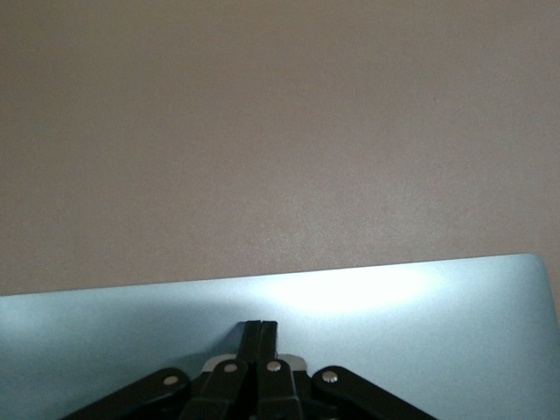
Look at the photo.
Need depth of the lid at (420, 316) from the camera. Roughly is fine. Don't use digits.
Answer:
one hundred eighty-three millimetres
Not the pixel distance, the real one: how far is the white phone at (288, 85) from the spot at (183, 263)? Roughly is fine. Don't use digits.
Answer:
no white phone visible
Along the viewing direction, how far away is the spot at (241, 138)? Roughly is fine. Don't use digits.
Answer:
one hundred ninety-three millimetres
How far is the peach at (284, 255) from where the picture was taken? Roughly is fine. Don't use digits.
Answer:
not found
